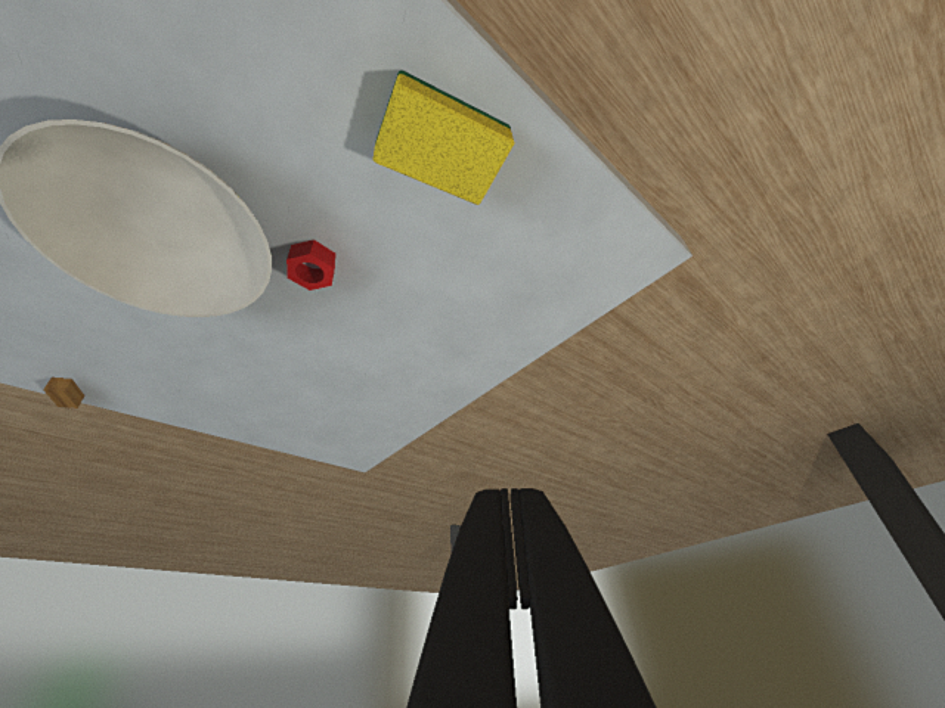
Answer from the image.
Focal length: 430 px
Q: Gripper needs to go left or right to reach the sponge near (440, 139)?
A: left
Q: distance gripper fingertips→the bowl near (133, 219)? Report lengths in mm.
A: 394
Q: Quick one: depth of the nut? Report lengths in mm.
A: 402
